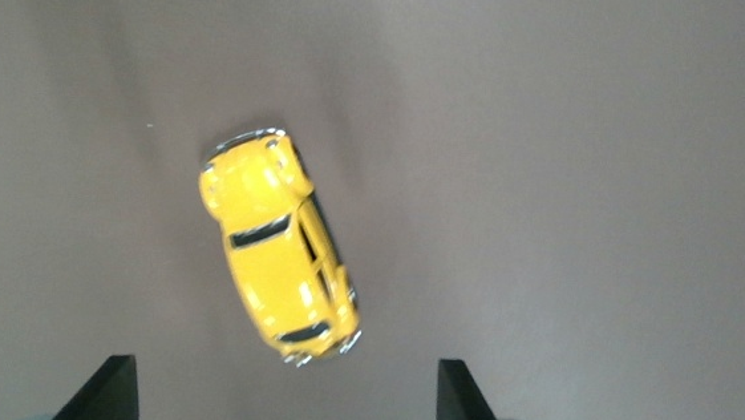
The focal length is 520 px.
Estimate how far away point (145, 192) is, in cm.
25.3
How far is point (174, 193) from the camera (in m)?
0.252
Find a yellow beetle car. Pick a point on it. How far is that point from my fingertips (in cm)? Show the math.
Where the fingertips would meet: at (292, 370), depth ≈ 16.4 cm
Yellow beetle car: at (279, 259), depth ≈ 21.9 cm
Forward = object depth - fingertip depth = 21.9 - 16.4 = 5.5 cm
Right of the fingertips ≈ -0.9 cm
Down from the fingertips ≈ -2.7 cm
Straight-line distance = √(forward² + right² + down²) = √(5.5² + (-0.9)² + (-2.7)²) = 6.2 cm
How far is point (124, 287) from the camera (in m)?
0.264
